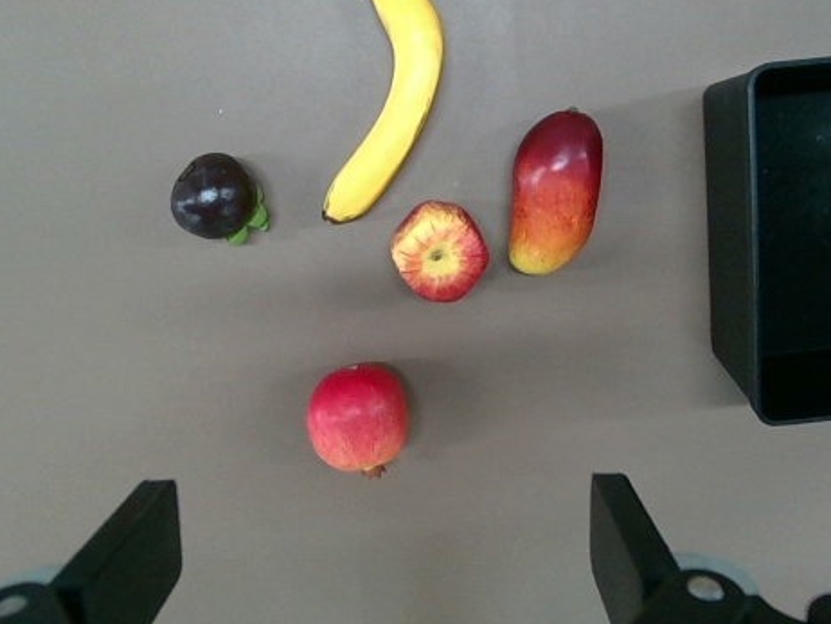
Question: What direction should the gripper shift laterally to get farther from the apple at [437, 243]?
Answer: left

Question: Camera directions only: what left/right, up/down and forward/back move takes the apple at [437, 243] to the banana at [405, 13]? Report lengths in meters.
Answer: 0.023 metres to the left; 0.161 metres up; 0.003 metres forward

